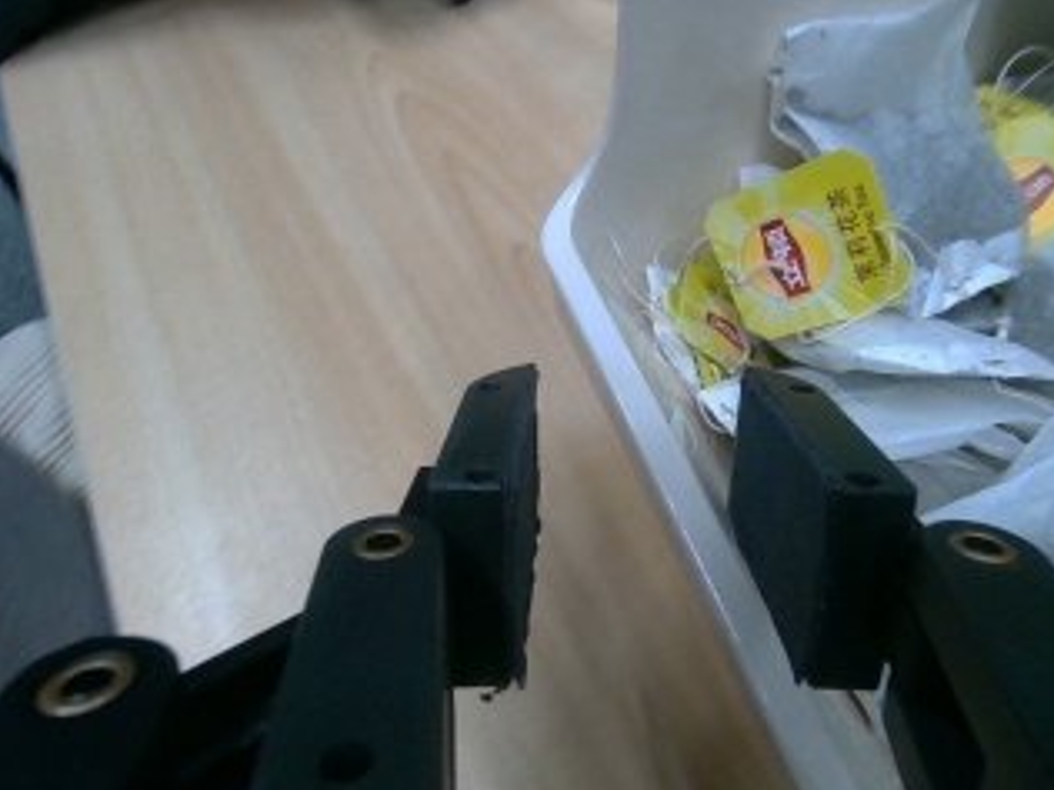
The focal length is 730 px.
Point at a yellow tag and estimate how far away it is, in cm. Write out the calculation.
Pixel: (798, 238)
Edge pixels: (729, 279), (888, 218)
Size in pixels = √((888 − 729)² + (279 − 218)²) = 170 px
Actual size ≈ 3.1 cm
Distance from the camera = focal length × actual size ÷ size in pixels = 730 × 3.1 ÷ 170 = 13.3 cm
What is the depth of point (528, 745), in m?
0.138
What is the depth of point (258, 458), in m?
0.175
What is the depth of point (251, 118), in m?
0.252
